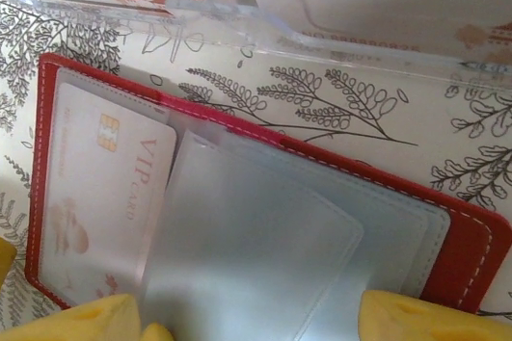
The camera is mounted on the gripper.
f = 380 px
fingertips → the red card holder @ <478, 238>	5.6 cm
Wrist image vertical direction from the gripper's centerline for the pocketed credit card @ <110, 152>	up
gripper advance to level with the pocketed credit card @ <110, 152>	5.2 cm
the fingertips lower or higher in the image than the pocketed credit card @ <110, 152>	lower
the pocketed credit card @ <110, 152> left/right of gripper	left
